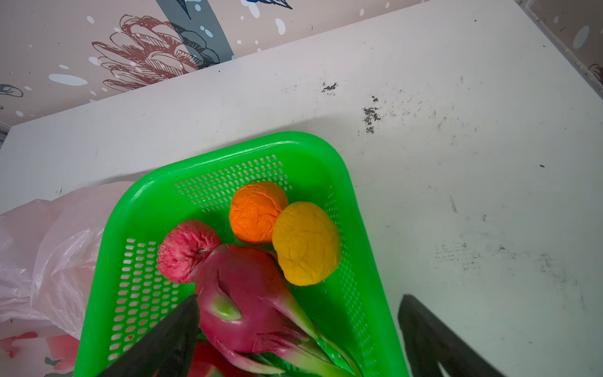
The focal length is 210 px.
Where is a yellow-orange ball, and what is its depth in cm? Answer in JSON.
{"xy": [306, 243], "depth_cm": 18.4}
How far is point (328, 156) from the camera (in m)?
0.214
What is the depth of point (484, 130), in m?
0.289
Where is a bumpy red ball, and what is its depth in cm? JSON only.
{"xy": [186, 251], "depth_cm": 23.6}
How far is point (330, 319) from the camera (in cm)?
24.3
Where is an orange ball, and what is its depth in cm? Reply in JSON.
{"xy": [256, 212], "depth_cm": 22.9}
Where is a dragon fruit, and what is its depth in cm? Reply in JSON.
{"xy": [241, 294], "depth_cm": 18.7}
